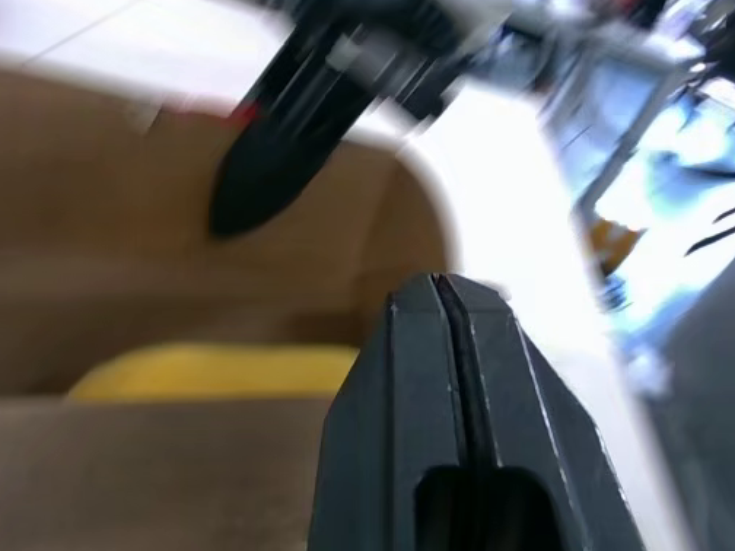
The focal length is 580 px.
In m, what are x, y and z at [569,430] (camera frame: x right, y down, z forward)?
(0.022, 0.017, 0.061)

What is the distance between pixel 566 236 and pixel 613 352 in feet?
0.38

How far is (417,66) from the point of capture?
0.18m

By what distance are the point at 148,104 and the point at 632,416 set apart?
0.920 ft

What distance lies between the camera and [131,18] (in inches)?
21.78

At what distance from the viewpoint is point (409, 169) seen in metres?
0.23

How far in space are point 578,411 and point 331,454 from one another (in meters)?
0.03

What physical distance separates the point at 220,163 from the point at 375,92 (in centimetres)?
7.1

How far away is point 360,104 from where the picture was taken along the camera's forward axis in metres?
0.19

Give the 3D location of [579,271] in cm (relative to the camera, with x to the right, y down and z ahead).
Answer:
(15.0, -0.3, 39.8)

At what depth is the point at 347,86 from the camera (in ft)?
0.62

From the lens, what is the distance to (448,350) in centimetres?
6.9

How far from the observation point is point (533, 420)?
6.1 cm

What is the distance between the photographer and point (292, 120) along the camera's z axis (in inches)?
7.80

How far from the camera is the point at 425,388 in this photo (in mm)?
64

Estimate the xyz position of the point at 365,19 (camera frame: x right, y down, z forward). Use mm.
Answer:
(-1, -79, 174)
